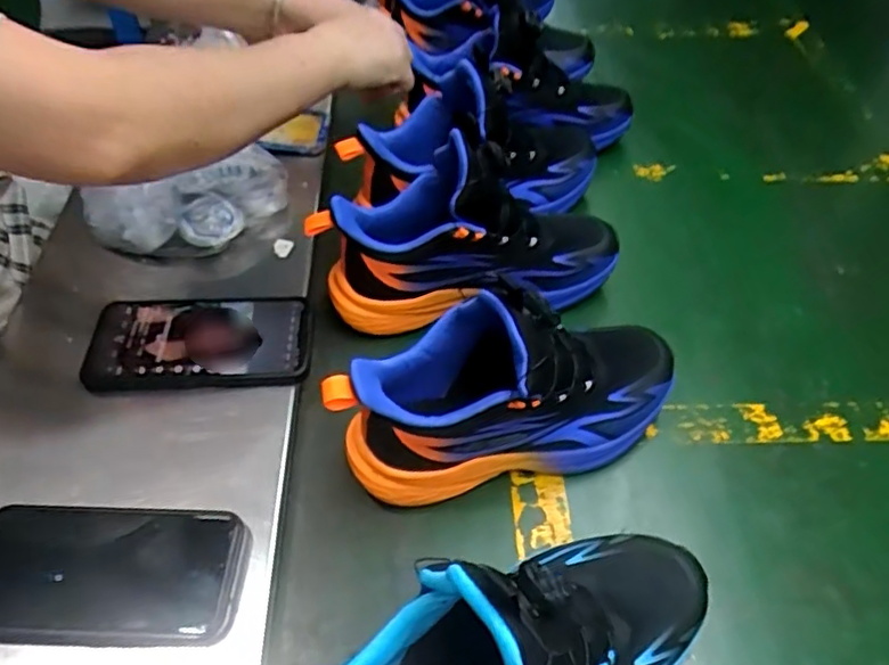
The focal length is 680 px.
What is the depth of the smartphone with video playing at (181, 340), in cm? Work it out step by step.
Edges: (88, 347), (309, 342)
Physical size across the line of sight ≈ 16.8 cm
Apparent size = √((309 - 88)² + (347 - 342)²) = 221 px
Distance from the camera = focal length × physical size / apparent size = 680 × 16.8 / 221 = 51.7 cm
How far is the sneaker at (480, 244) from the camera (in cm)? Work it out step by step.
Edges: (326, 279), (616, 234)
Physical size across the line of sight ≈ 23.5 cm
Apparent size = √((616 - 326)² + (279 - 234)²) = 293 px
Distance from the camera = focal length × physical size / apparent size = 680 × 23.5 / 293 = 54.5 cm
